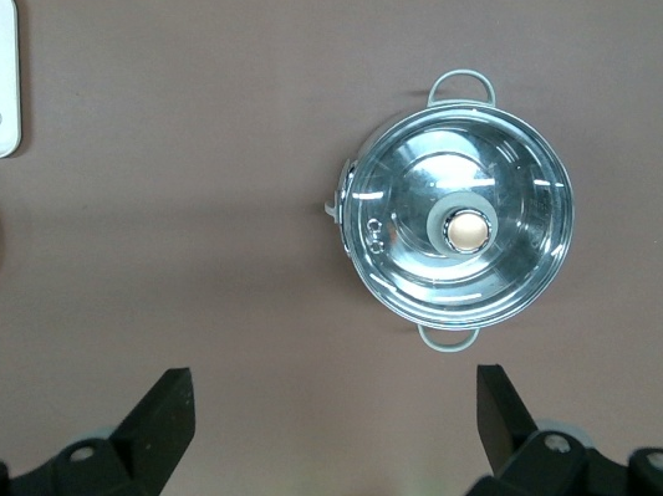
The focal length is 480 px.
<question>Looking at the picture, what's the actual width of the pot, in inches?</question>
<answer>About 9.4 inches.</answer>
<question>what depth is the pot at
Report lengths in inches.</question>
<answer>About 18.3 inches.</answer>
